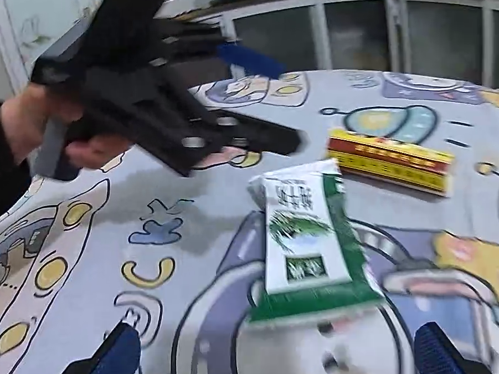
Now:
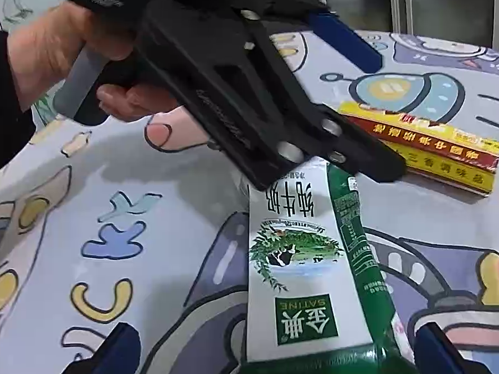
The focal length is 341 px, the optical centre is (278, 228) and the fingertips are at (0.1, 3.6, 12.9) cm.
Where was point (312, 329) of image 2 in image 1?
[311, 274]
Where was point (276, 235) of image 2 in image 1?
[285, 219]
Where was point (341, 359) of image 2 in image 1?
[331, 291]
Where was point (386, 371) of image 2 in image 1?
[362, 297]
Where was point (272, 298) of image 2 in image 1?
[283, 256]
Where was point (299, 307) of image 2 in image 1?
[301, 262]
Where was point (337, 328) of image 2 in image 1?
[327, 274]
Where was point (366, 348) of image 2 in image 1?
[348, 285]
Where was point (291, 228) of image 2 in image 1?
[295, 216]
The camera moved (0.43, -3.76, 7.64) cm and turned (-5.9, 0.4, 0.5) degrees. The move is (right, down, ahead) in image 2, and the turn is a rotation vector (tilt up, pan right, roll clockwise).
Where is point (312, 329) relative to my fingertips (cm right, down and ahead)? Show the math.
Same point in image 1: (311, 274)
Lens distortion: small
Without the rotation = (311, 274) rotated by (5.9, -0.4, -0.5) degrees = (309, 238)
Disparity in y = 238 - 329 = -91 px
Pixels from centre = 238 - 228 = 10 px
Depth = (focal length * move down - pixels from centre * move ahead) / disparity = (341 * (-3.76) - 10 * 7.64) / (-91) = (-1282.16 - 76.4) / (-91) = -1358.56 / (-91) = 14.9 cm
Right of the camera ≈ 1.6 cm
Down from the camera ≈ 4.6 cm
Offset = (right, down, depth) - fingertips = (1.6, 4.6, 14.9) - (0.1, 3.6, 12.9) = (1.5, 1.0, 2.0) cm
If I closed now, would that point be between the fingertips? no
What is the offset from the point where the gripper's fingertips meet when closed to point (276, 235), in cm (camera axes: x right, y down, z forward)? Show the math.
Same point in image 1: (285, 219)
Lens distortion: small
Without the rotation = (285, 219) rotated by (5.9, -0.4, -0.5) degrees = (282, 184)
Disparity in y = 184 - 235 = -51 px
Pixels from centre = 184 - 228 = -44 px
Depth = (focal length * move down - pixels from centre * move ahead) / disparity = (341 * (-3.76) - (-44) * 7.64) / (-51) = (-1282.16 - (-336.16)) / (-51) = -946 / (-51) = 18.5 cm
Right of the camera = (x - centre x) * depth / focal length = (276 - 278) * 18.5 / 341 = -0.1 cm
Down from the camera = (y - centre y) * depth / focal length = (235 - 228) * 18.5 / 341 = 0.4 cm
Offset = (right, down, depth) - fingertips = (-0.1, 0.4, 18.5) - (0.1, 3.6, 12.9) = (-0.2, -3.2, 5.6) cm
If I closed now, would that point be between the fingertips? no
